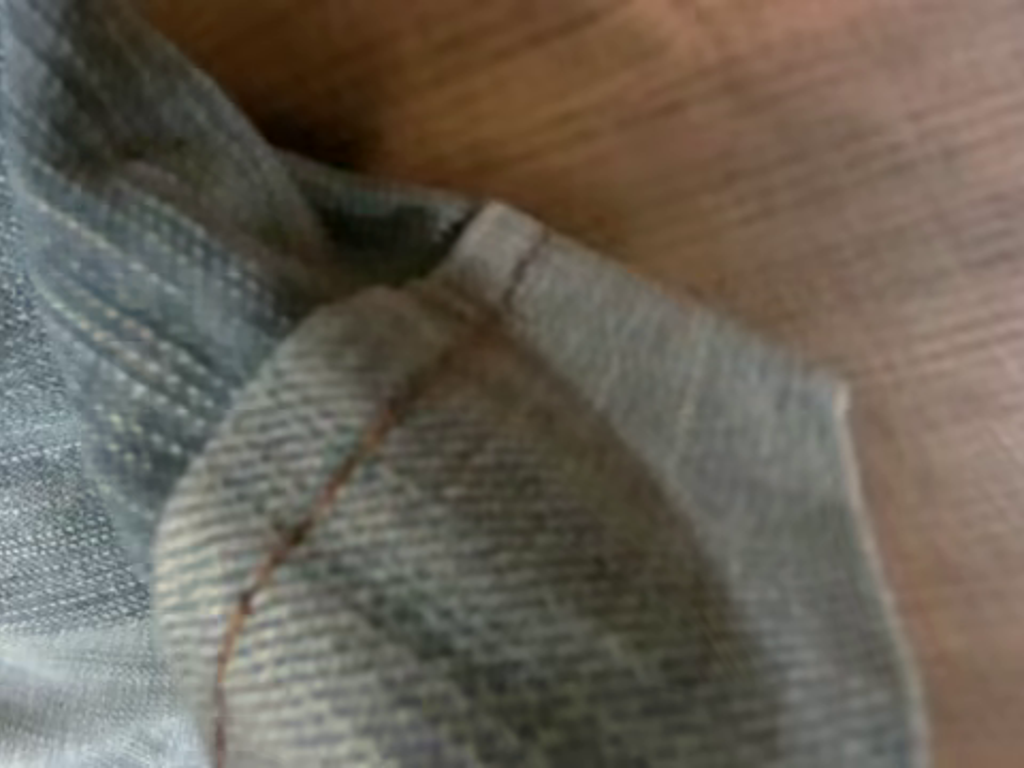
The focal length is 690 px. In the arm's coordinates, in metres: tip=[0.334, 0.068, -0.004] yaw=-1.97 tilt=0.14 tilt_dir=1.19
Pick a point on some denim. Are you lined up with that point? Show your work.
Denim: at (120, 333)
Where the gripper would land: (417, 619)
Gap right in the picture ≈ -0.028 m
Gap up in the picture ≈ 0.047 m
Picture right, in the arm's axes = (cos(yaw), sin(yaw)) = (cos(-1.97), sin(-1.97)) = (-0.389, -0.921)
Picture up, in the arm's axes = (-sin(yaw), cos(yaw)) = (0.921, -0.389)
Move = gap right · picture right + gap up · picture up = -0.028 · (-0.389, -0.921) + 0.047 · (0.921, -0.389) = (0.054, 0.008) m
New position = tip + move = (0.334, 0.068) + (0.054, 0.008) = (0.388, 0.076) m
Distance to move = √(0.054² + 0.008²) = 0.055 m
Lined up (within 0.02 m)? 0.055 ≥ 0.02, so no
